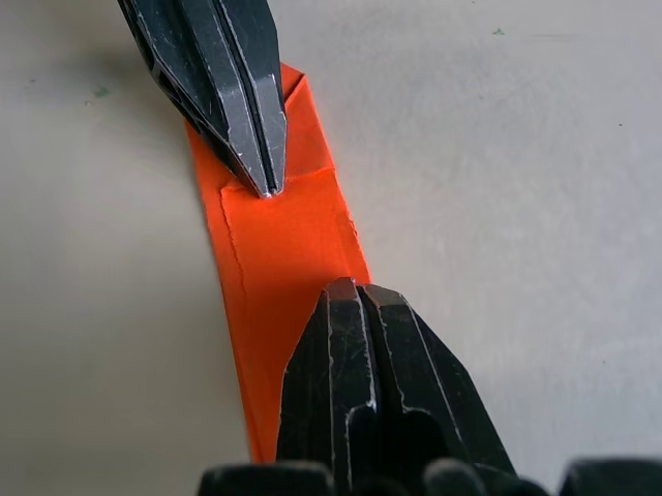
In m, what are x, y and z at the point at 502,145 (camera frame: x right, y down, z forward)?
(0.053, -0.031, 0.125)

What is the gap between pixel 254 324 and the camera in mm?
101

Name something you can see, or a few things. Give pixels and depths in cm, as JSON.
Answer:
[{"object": "paper", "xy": [277, 254], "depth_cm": 10.8}]

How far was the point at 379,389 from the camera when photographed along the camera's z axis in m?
0.063

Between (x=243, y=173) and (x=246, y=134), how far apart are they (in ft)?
0.034

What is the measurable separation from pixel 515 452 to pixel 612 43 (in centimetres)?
14.4

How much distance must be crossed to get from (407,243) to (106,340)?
0.079 meters

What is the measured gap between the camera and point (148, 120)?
4.62 inches

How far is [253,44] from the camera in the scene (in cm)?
10.1

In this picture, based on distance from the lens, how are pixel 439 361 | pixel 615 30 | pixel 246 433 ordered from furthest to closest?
pixel 615 30 > pixel 246 433 > pixel 439 361

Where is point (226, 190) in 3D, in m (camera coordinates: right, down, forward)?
(-0.030, -0.015, 0.113)

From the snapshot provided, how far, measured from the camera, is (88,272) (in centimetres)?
10.1

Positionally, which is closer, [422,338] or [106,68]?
[422,338]

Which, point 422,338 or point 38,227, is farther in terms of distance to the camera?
point 38,227

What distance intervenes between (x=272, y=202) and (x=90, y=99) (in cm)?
6.2

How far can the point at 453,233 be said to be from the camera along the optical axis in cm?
11.3

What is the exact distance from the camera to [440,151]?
12.2cm

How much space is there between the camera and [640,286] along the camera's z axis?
112mm
